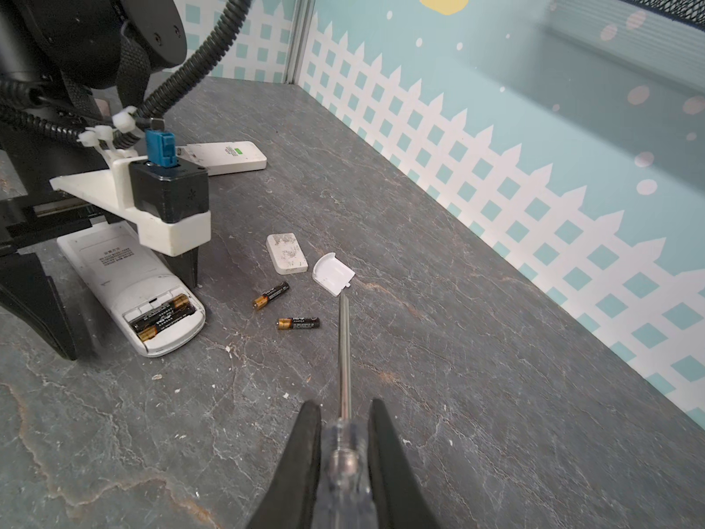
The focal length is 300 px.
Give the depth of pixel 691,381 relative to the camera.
46.7 cm

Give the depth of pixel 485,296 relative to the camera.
45.8 cm

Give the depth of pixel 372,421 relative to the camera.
8.5 cm

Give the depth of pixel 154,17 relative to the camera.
17.5 cm

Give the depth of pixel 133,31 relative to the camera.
16.1 cm

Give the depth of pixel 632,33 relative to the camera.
40.6 cm

